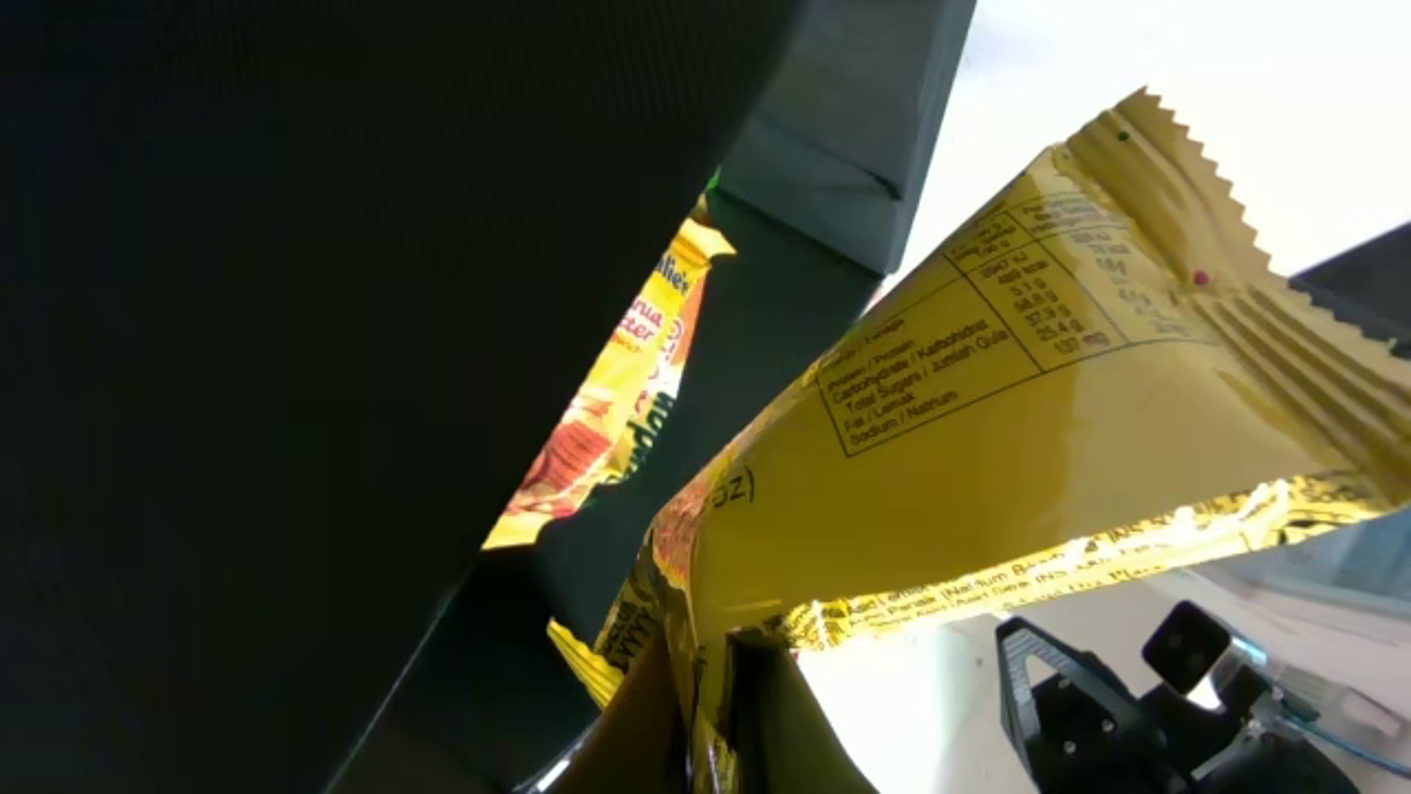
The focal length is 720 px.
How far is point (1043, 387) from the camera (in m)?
0.077
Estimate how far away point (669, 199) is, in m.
0.065
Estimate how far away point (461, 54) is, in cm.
6.9
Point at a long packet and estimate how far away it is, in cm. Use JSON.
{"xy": [1094, 415], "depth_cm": 7.6}
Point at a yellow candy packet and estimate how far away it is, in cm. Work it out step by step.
Position in the image: (596, 451)
Edges: (554, 517), (724, 239)
Apparent size = √((724 - 554)² + (517 - 239)²) = 326 px
Actual size ≈ 9.7 cm
Depth = focal length · actual size / apparent size = 720 · 9.7 / 326 = 21.4 cm
